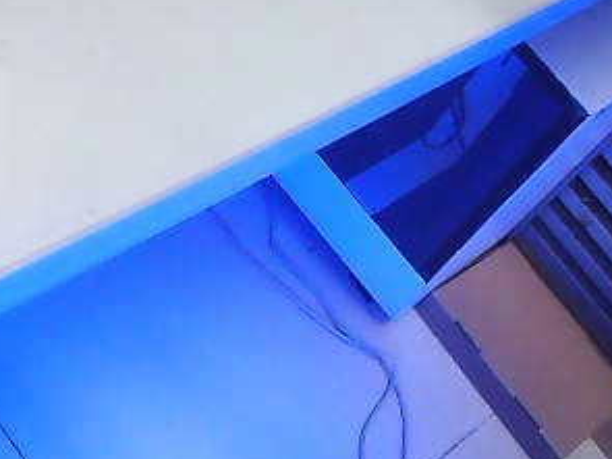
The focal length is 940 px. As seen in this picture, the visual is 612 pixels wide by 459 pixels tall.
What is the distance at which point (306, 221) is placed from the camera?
4.094 feet

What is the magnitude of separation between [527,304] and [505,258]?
7.2 cm

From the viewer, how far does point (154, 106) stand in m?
0.299

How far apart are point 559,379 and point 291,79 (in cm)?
98.9

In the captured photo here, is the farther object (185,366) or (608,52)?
(185,366)

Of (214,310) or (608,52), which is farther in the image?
(214,310)

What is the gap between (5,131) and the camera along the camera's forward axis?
27.7cm

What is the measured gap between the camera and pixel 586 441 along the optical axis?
1.189 metres

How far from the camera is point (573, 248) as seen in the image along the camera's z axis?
49.32 inches

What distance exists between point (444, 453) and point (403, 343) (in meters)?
0.151

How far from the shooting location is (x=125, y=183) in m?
0.282

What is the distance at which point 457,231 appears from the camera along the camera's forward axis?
105.0 cm

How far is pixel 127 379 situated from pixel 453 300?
43.2 cm

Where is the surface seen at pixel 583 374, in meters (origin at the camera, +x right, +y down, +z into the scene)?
(0.376, 0.196, 1.241)

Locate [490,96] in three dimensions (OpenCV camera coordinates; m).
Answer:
(0.185, -0.133, 0.940)

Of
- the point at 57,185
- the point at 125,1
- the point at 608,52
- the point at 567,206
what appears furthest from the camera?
the point at 567,206

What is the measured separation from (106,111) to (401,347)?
93.7cm

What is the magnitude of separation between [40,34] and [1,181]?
0.054 m

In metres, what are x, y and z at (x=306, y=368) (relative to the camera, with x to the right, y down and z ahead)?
(0.000, 0.168, 1.131)

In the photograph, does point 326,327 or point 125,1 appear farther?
point 326,327

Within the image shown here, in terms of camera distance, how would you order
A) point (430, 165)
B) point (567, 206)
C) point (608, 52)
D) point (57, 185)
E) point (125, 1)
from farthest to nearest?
point (567, 206)
point (430, 165)
point (608, 52)
point (125, 1)
point (57, 185)

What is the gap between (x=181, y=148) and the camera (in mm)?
295

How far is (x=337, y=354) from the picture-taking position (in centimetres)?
115.7
